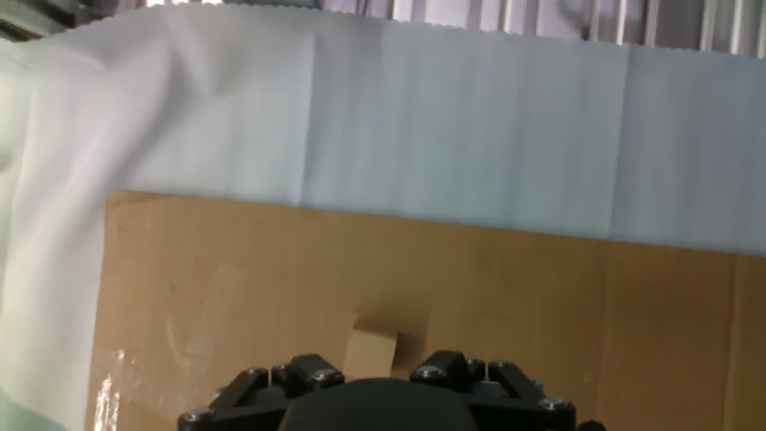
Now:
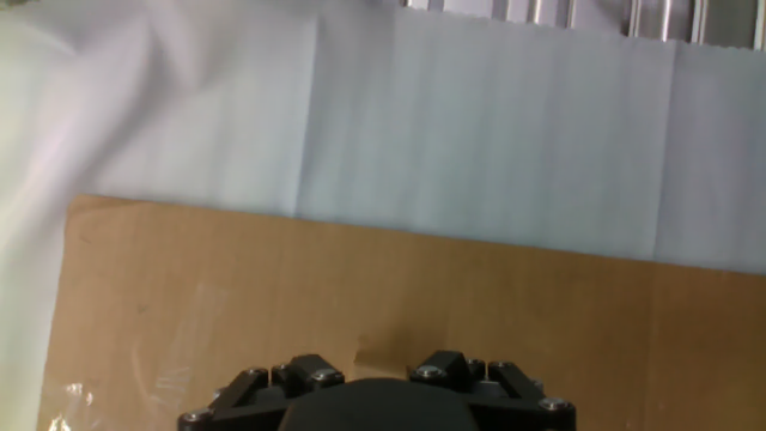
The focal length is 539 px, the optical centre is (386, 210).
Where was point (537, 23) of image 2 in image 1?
[508, 31]
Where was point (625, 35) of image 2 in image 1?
[585, 40]
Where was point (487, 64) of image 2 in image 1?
[464, 69]
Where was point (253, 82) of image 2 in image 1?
[260, 89]
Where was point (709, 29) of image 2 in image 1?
[660, 32]
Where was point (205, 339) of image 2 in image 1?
[227, 311]
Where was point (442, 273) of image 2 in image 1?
[427, 252]
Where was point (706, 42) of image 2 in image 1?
[657, 44]
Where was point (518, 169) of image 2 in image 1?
[492, 161]
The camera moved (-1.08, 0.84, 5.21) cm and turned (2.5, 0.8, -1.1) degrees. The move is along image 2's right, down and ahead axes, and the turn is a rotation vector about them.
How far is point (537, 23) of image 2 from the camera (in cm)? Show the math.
In image 1: (508, 31)
Lens distortion: small
Corrected for the turn = (508, 31) rotated by (-2.5, -0.8, 1.1) degrees = (502, 60)
Shift in y = 60 − 23 = 37 px
Pixels from centre = 60 − 210 = -150 px
Depth = (focal length × move down − pixels from centre × move ahead) / shift = (539 × 0.84 − (-150) × 5.21) / 37 = (452.76 − (-781.5)) / 37 = 1234.26 / 37 = 33.4 cm
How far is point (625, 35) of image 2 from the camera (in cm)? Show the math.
In image 1: (585, 40)
Lens distortion: small
Corrected for the turn = (585, 40) rotated by (-2.5, -0.8, 1.1) degrees = (577, 70)
Shift in x = 577 − 625 = -48 px
Pixels from centre = 577 − 386 = 191 px
Depth = (focal length × move right − pixels from centre × move ahead) / shift = (539 × (-1.08) − 191 × 5.21) / (-48) = (-582.12 − 995.11) / (-48) = -1577.23 / (-48) = 32.9 cm
